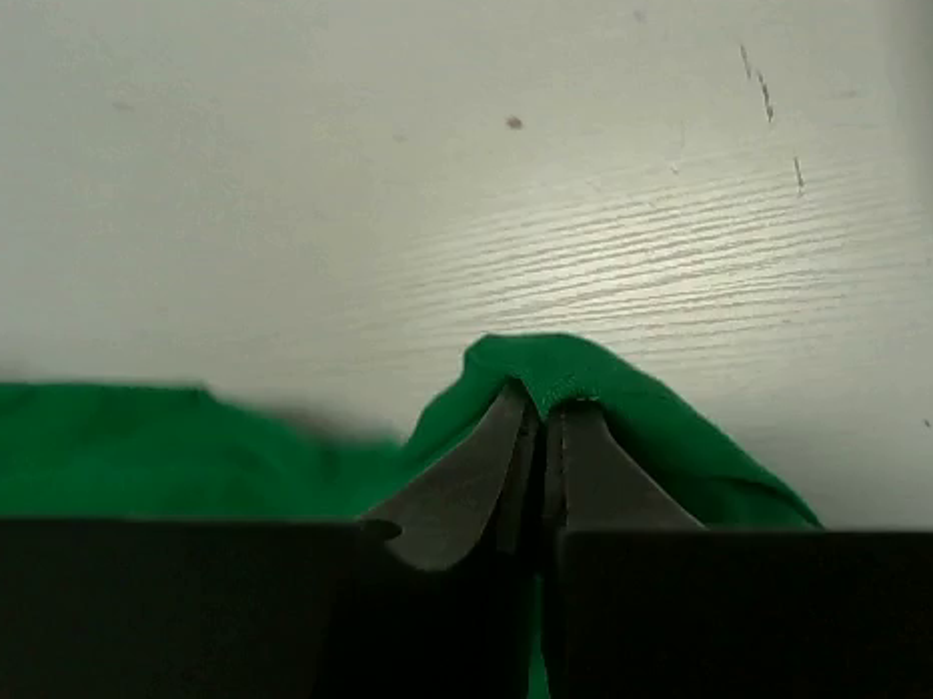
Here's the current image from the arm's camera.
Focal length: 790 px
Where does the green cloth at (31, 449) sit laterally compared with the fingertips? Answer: Left 25.9 cm.
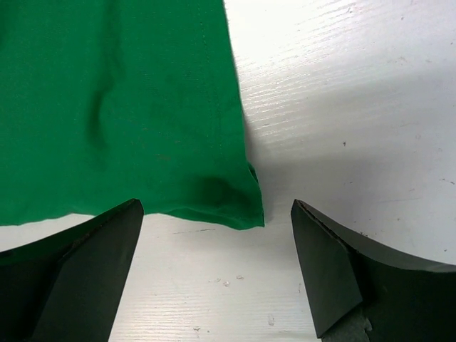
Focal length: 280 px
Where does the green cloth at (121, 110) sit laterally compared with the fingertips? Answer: Left 7.2 cm.
